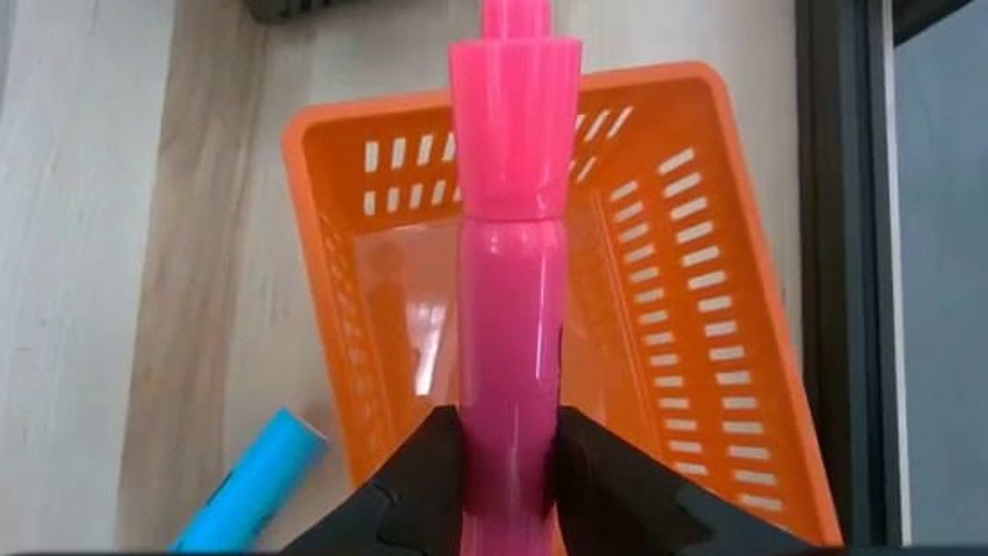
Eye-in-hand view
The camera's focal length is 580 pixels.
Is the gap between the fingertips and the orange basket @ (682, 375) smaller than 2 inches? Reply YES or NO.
NO
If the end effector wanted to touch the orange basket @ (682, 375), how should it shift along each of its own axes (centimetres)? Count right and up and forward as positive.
5.9, -2.0, 6.3
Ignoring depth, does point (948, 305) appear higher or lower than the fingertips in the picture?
higher
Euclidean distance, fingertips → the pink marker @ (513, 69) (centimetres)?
6.2
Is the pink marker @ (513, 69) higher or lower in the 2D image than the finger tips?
higher
